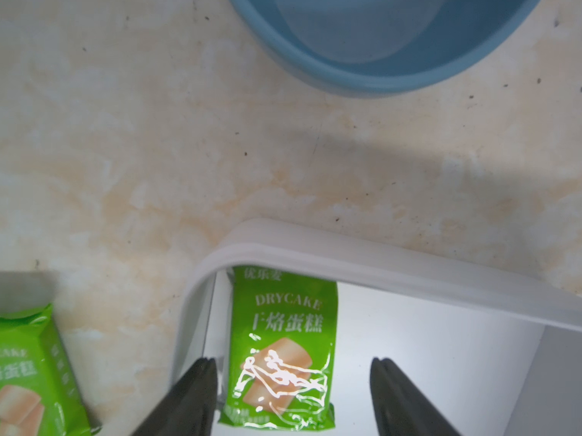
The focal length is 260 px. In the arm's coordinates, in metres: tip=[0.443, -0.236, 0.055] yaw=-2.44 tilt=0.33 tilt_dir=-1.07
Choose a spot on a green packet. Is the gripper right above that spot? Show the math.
Green packet: at (283, 306)
Going straight down, the gripper lands at: (282, 349)
Gap right in the picture ≈ 0.001 m
Gap up in the picture ≈ 0.016 m
Picture right, in the arm's axes = (cos(yaw), sin(yaw)) = (cos(-2.44), sin(-2.44)) = (-0.764, -0.645)
Picture up, in the arm's axes = (-sin(yaw), cos(yaw)) = (0.645, -0.764)
Move = gap right * picture right + gap up * picture up = 0.001 * (-0.764, -0.645) + 0.016 * (0.645, -0.764) = (0.010, -0.013) m
Goal = tip + move = (0.443, -0.236) + (0.010, -0.013) = (0.453, -0.249) m
Length of the move = sqrt(0.010^2 + (-0.013)^2) = 0.016 m
Lined up (within 0.02 m)? 0.016 < 0.02, so yes
